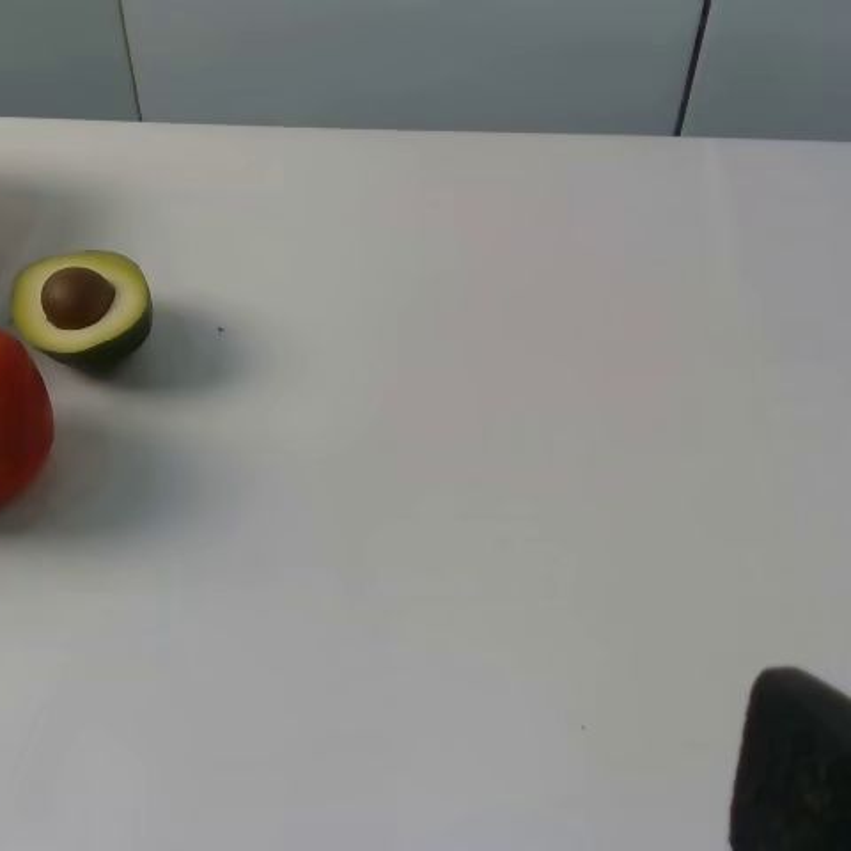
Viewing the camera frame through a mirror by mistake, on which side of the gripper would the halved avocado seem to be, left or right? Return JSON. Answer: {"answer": "right"}
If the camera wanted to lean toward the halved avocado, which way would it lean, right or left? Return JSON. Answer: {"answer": "left"}
